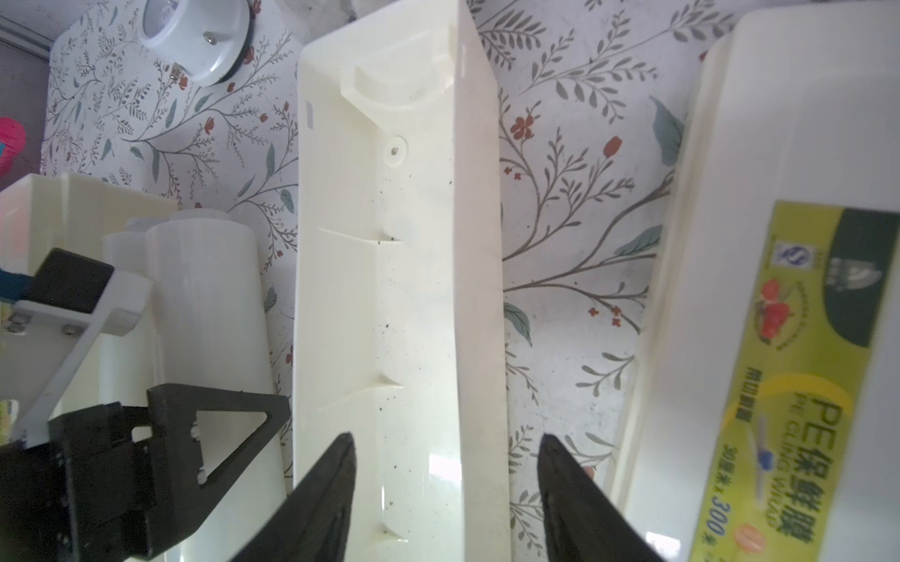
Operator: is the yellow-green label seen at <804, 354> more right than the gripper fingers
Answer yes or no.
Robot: Yes.
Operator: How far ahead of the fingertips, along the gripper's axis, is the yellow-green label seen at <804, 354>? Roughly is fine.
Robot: About 2 cm.
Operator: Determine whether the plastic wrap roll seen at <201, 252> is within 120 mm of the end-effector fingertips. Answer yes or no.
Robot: No.
